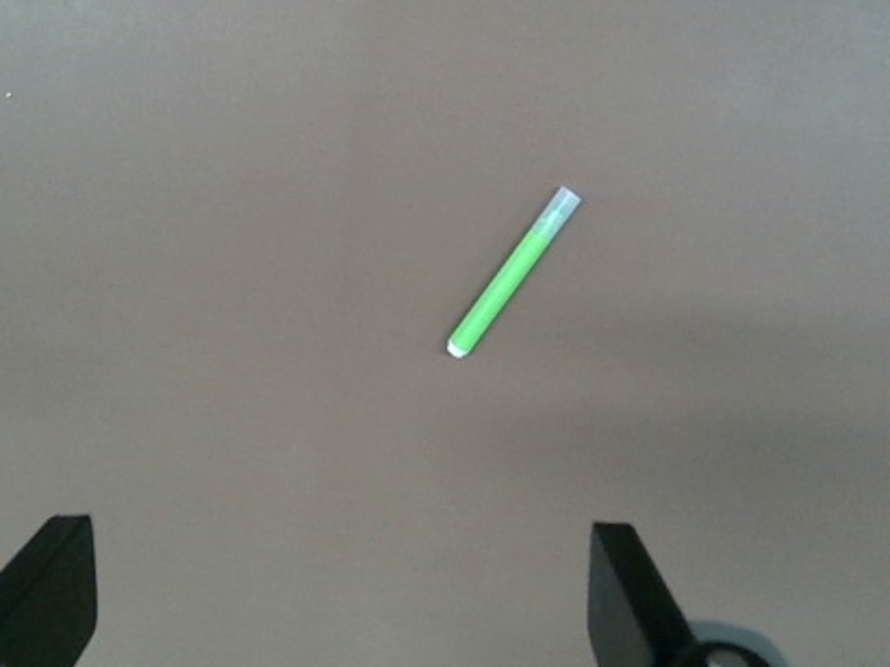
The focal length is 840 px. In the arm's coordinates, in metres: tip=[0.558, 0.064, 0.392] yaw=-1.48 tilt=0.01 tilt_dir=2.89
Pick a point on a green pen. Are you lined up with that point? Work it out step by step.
Green pen: pixel (554, 218)
Where the gripper would land: (386, 248)
Offset right in the image ≈ 0.109 m
Offset up in the image ≈ 0.020 m
Image right, in the arm's axes = (cos(yaw), sin(yaw)) = (cos(-1.48), sin(-1.48)) = (0.091, -0.996)
Image up, in the arm's axes = (-sin(yaw), cos(yaw)) = (0.996, 0.091)
Move = offset right × image right + offset up × image up = 0.109 × (0.091, -0.996) + 0.020 × (0.996, 0.091) = (0.030, -0.107) m
Goal = tip + move = (0.558, 0.064) + (0.030, -0.107) = (0.588, -0.043) m
Distance to move = √(0.030² + (-0.107)²) = 0.111 m
Lined up (within 0.02 m)? 0.111 ≥ 0.02, so no
